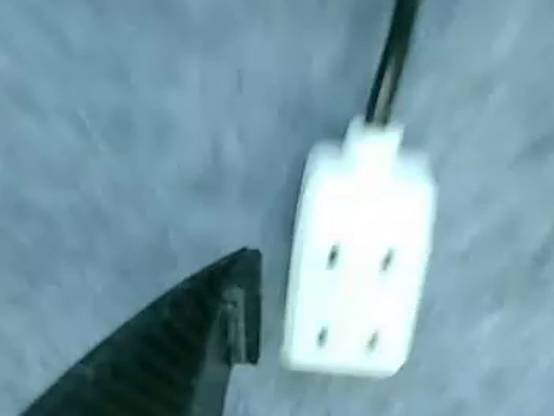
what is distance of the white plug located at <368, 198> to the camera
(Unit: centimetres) Approximately 15.6 cm.
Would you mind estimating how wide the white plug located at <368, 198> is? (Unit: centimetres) Approximately 3.1 cm.
